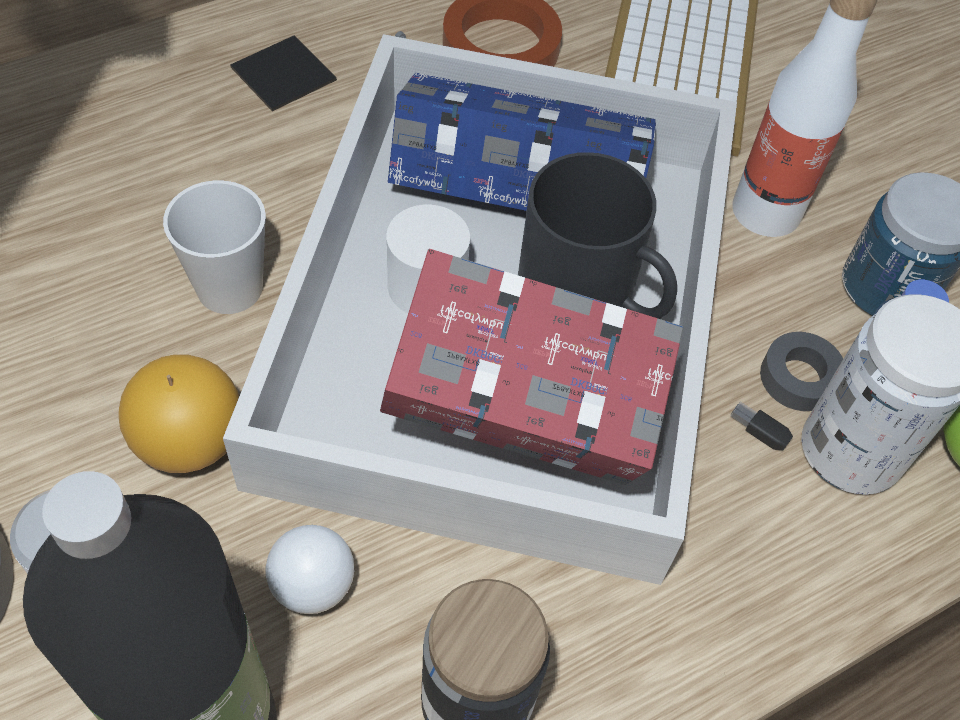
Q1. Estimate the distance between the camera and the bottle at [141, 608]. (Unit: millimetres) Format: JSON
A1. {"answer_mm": 455}

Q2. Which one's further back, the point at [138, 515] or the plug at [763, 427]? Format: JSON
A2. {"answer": "plug at [763, 427]"}

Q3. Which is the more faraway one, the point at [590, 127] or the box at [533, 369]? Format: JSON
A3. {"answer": "point at [590, 127]"}

